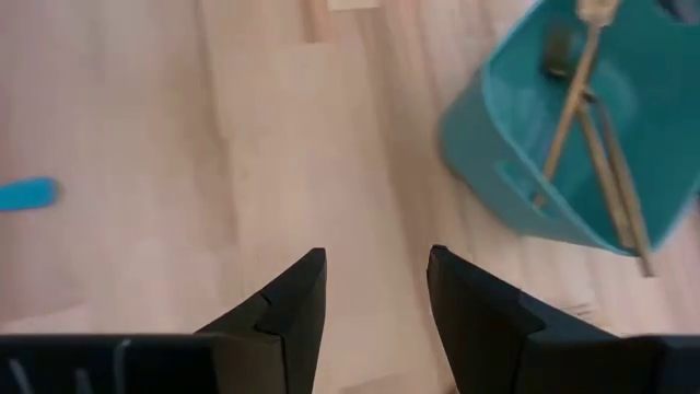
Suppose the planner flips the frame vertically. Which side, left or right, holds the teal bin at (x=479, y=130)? right
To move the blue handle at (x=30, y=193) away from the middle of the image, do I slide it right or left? left
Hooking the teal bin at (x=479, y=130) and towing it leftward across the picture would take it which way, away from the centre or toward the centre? toward the centre
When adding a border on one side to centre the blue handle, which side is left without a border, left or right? right
